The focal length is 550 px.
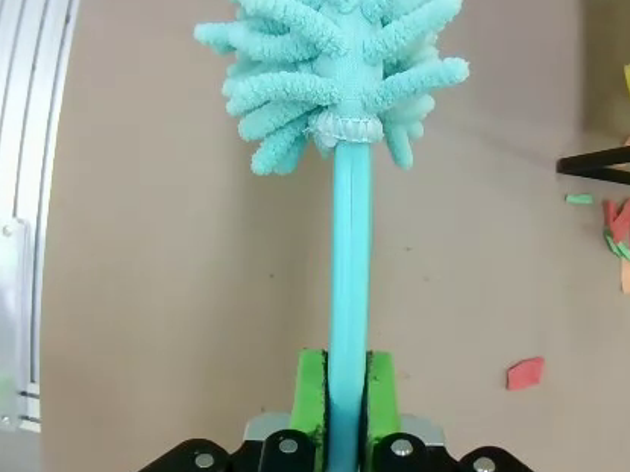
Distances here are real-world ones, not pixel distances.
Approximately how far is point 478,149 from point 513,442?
0.223m

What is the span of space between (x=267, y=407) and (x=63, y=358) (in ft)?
0.559

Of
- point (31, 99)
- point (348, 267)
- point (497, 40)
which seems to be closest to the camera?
point (348, 267)

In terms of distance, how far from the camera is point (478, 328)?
38.9 cm

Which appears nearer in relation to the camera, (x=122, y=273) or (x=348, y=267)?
(x=348, y=267)

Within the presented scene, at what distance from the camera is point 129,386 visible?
0.407m

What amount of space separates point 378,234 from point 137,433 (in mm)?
245

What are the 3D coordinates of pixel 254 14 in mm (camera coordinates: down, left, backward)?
(-51, 14, -120)

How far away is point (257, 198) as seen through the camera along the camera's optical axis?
395 millimetres

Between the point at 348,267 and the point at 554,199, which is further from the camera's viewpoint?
the point at 554,199

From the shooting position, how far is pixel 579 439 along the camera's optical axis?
0.386 m

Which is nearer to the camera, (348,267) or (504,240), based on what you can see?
(348,267)

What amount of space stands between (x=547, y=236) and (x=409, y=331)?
0.123m

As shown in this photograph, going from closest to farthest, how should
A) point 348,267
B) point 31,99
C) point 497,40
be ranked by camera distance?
point 348,267 < point 497,40 < point 31,99

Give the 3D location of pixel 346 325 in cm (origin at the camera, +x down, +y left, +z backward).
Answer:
(2.0, -0.7, -12.5)

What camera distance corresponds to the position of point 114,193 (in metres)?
0.402

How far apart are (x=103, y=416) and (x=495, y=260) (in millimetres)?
326

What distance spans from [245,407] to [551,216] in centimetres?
26.8

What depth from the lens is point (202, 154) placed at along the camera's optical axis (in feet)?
1.299

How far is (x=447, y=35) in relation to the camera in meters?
0.381

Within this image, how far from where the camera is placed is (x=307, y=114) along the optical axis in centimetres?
12.4

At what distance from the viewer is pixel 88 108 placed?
0.399 meters

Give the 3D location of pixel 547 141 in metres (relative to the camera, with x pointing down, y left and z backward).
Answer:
(-0.068, -0.171, -0.380)
